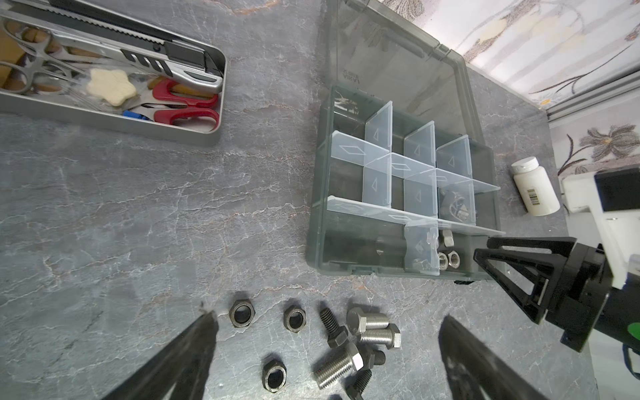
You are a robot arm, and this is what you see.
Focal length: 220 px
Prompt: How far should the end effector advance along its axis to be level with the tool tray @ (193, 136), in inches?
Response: 6 in in the pointing direction.

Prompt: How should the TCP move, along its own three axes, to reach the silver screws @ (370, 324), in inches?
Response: The gripper should go 2 in to the right, 6 in down and 4 in forward.

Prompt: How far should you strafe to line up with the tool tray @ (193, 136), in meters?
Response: Around 0.12 m to the left.

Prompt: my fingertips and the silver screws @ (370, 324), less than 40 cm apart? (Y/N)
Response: Y.

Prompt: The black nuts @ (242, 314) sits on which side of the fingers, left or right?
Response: I'm going with left.

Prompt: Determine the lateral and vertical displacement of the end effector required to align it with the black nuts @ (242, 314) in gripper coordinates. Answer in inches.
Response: To center the black nuts @ (242, 314) on the tool axis, the gripper moves 3 in to the left and 4 in down.

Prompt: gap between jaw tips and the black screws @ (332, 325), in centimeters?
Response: Around 16 cm, I'd say.

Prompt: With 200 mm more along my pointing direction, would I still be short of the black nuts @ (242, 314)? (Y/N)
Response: N.

